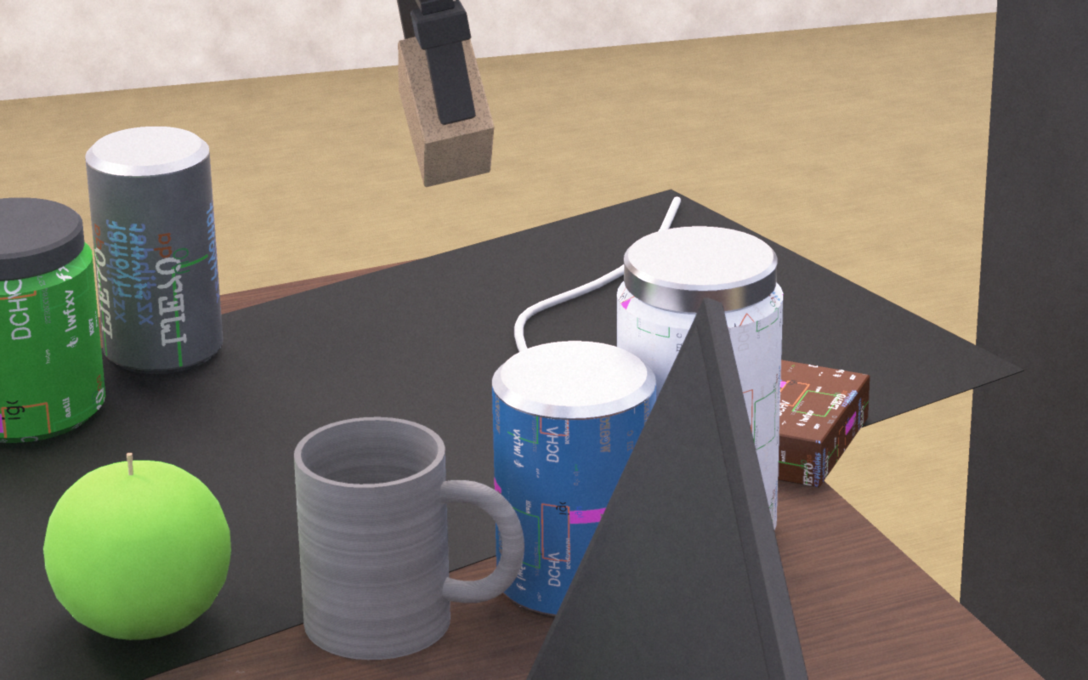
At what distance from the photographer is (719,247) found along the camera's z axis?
124.2 centimetres

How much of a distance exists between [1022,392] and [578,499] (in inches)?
25.48

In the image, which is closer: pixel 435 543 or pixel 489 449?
pixel 435 543

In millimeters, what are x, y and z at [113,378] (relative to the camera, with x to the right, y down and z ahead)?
(-234, 21, 1456)

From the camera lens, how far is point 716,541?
90.1cm

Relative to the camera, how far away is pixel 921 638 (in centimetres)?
120.7

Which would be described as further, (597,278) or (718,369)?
(597,278)

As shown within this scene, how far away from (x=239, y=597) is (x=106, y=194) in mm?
275

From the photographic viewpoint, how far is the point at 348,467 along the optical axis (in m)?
1.223

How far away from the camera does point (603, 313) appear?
1524 mm

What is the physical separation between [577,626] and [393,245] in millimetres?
2616

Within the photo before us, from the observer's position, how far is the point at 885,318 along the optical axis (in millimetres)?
1513

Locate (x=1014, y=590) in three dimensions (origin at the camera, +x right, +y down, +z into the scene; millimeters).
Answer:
(320, 170, 1823)

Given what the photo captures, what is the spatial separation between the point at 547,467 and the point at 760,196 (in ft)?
8.601

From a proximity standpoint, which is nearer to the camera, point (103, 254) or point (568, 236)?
point (103, 254)

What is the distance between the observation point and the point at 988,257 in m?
1.774

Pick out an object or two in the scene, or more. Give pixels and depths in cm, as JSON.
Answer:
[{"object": "can", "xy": [155, 249], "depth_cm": 142.4}]

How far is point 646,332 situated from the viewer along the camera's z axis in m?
1.221
